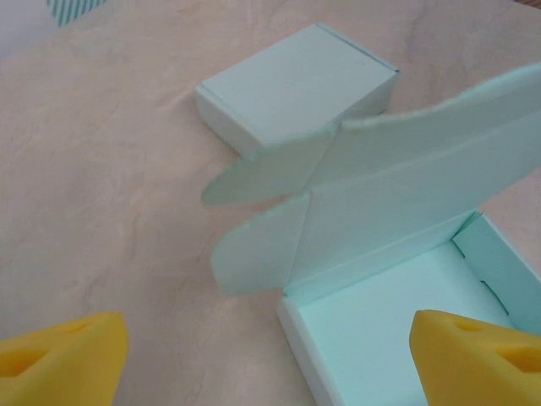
If someone blew on the lid at pixel [406, 182] from the side facing the middle of the photo, which way would it drift in the image, right or left?
Right.
The tray at pixel [397, 317] sits toward which compass direction, east or west, if this photo was taken with the camera level and looking south?
West.
